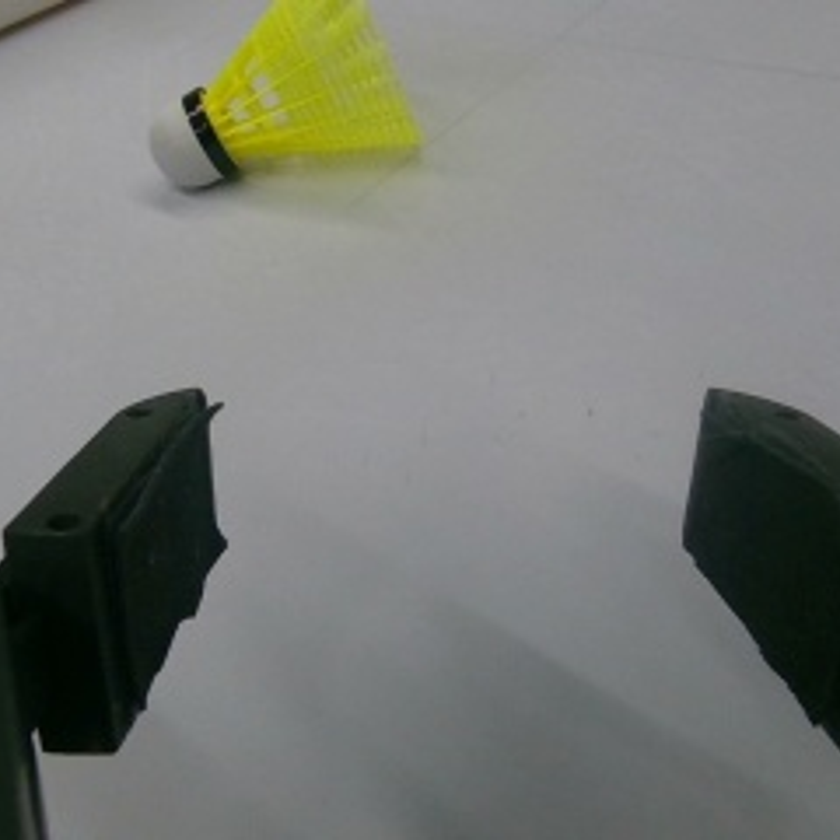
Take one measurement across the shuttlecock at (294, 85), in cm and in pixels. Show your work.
True size ≈ 6.8 cm
Opposite edges: (169, 106), (394, 70)
Size in the image = √((394 - 169)² + (106 - 70)²) = 228 px
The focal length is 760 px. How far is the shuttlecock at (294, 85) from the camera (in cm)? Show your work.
Distance = focal length × true size / size in the image = 760 × 6.8 / 228 = 22.7 cm
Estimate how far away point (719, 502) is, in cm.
9.3
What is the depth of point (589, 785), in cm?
11.2
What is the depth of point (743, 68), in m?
0.259
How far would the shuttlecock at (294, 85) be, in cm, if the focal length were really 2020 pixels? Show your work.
Distance = focal length × true size / size in the image = 2020 × 6.8 / 228 = 60.2 cm
